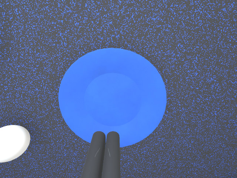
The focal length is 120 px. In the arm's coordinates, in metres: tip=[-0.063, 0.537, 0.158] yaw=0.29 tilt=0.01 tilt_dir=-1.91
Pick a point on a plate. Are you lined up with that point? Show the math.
Plate: pixel (112, 95)
Going straight down, the gripper lands at: (111, 97)
Offset right in the picture ≈ 0.002 m
Offset up in the picture ≈ 0.003 m
Picture right, in the arm's axes = (cos(yaw), sin(yaw)) = (cos(0.29), sin(0.29)) = (0.958, 0.286)
Picture up, in the arm's axes = (-sin(yaw), cos(yaw)) = (-0.286, 0.958)
Move = offset right × picture right + offset up × picture up = 0.002 × (0.958, 0.286) + 0.003 × (-0.286, 0.958) = (0.001, 0.003) m
New position = tip + move = (-0.063, 0.537) + (0.001, 0.003) = (-0.062, 0.540) m
Length of the move = √(0.001² + 0.003²) = 0.003 m
Lined up (within 0.02 m)? 0.003 < 0.02, so yes
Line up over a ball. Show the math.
Ball: pixel (13, 142)
Going straight down, the gripper lands at: (111, 97)
Offset right in the picture ≈ -0.176 m
Offset up in the picture ≈ -0.072 m
Picture right, in the arm's axes = (cos(yaw), sin(yaw)) = (cos(0.29), sin(0.29)) = (0.958, 0.286)
Picture up, in the arm's axes = (-sin(yaw), cos(yaw)) = (-0.286, 0.958)
Move = offset right × picture right + offset up × picture up = -0.176 × (0.958, 0.286) + (-0.072) × (-0.286, 0.958) = (-0.148, -0.119) m
New position = tip + move = (-0.063, 0.537) + (-0.148, -0.119) = (-0.211, 0.418) m
Length of the move = √((-0.148)² + (-0.119)²) = 0.190 m
Lined up to begin with (within 0.02 m)? 0.190 ≥ 0.02, so no
